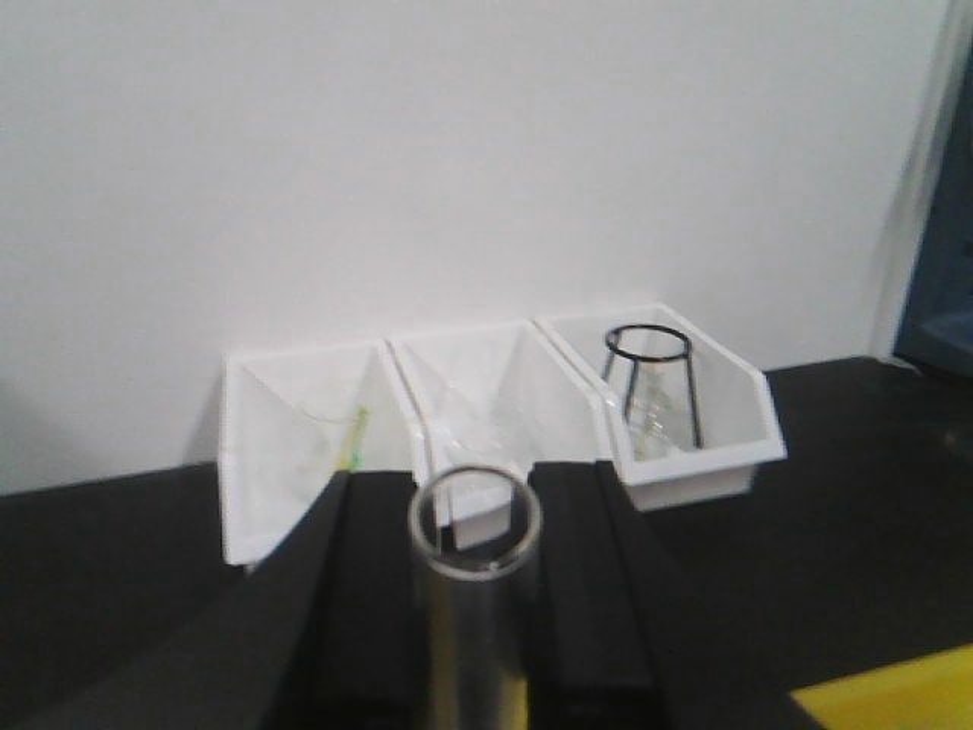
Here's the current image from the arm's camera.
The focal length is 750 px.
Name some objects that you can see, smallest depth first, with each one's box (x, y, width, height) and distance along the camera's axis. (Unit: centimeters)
white plastic bin: [537, 304, 249, 205], 70.4 cm
white plastic bin: [219, 341, 210, 223], 75.3 cm
white plastic bin: [392, 321, 219, 220], 81.4 cm

